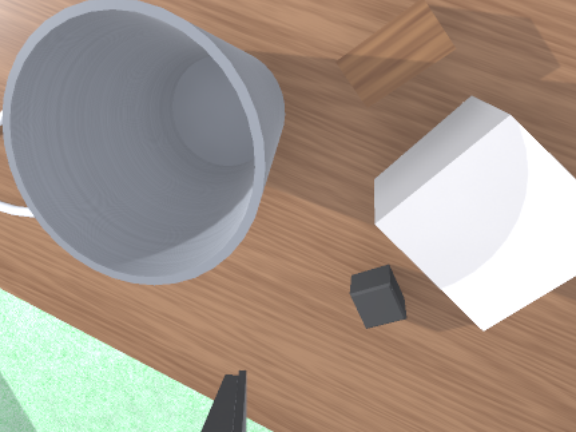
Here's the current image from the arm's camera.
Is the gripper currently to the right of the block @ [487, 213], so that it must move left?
No.
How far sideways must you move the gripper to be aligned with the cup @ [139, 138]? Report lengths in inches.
Left by 4 in.
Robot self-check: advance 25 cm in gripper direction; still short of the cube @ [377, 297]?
No.
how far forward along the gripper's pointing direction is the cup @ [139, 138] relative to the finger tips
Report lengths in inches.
Roughly 5 in.
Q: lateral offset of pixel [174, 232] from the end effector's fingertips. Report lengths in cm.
Left by 7 cm.
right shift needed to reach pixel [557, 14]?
Yes.
